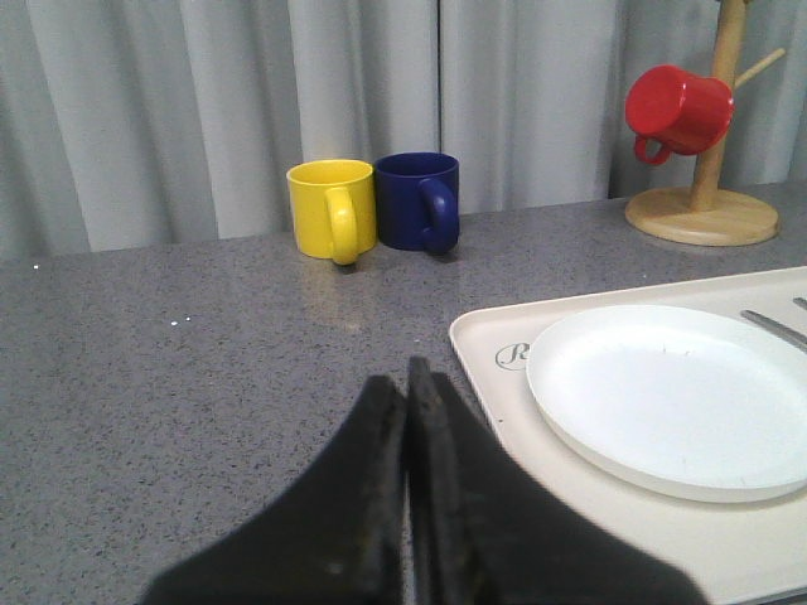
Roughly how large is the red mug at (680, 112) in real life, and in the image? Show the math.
True span ≈ 8.9 cm
Edge pixels: (668, 64), (692, 154)
Span in pixels = √((692 - 668)² + (154 - 64)²) = 93 px
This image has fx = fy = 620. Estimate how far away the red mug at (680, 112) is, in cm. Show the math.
Depth = focal length · true span / span in pixels = 620 · 8.9 / 93 = 59.3 cm
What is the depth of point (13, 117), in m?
0.65
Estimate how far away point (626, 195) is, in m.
0.76
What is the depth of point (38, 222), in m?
0.70
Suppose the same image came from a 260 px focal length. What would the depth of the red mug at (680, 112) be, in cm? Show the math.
Depth = focal length · true span / span in pixels = 260 · 8.9 / 93 = 24.9 cm
